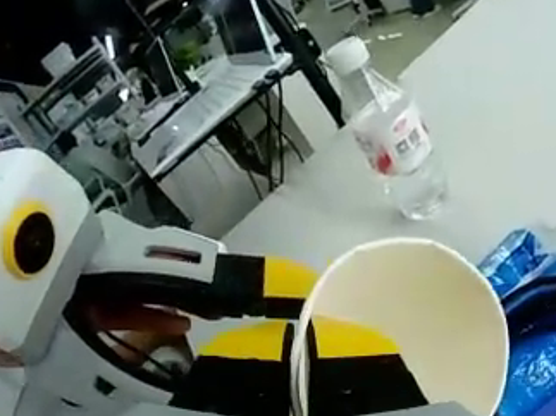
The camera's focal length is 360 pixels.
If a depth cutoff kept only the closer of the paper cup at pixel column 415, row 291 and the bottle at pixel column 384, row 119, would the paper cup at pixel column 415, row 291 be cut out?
no
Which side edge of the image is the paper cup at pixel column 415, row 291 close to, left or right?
right
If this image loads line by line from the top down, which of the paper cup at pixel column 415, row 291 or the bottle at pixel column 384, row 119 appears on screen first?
the bottle
